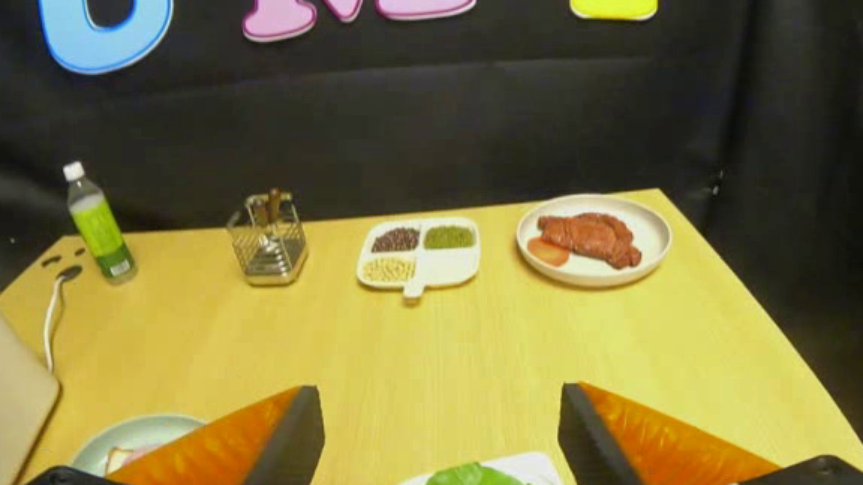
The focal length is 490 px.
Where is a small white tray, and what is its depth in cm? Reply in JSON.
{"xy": [442, 267], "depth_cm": 59.3}
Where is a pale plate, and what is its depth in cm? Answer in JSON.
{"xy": [589, 274], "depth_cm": 52.6}
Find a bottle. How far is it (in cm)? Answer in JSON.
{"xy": [90, 210], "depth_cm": 58.6}
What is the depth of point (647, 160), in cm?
85.3
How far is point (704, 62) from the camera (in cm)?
77.4
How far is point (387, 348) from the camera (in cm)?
48.6
